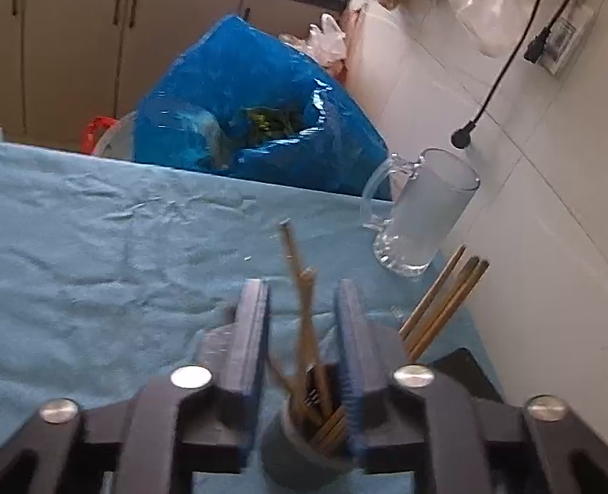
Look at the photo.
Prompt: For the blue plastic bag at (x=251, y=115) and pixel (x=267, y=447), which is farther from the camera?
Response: The blue plastic bag at (x=251, y=115) is deeper.

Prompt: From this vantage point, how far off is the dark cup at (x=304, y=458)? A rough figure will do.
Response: 27cm or so.

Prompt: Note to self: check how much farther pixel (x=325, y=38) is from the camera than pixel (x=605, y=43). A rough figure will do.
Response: 69cm more distance.

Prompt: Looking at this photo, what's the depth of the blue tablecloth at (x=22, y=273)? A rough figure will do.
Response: 38cm or so.

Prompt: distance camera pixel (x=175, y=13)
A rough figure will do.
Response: Estimated at 120cm.

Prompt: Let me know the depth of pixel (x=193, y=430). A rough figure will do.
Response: Somewhere near 7cm.

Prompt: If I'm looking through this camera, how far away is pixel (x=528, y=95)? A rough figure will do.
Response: Approximately 58cm.

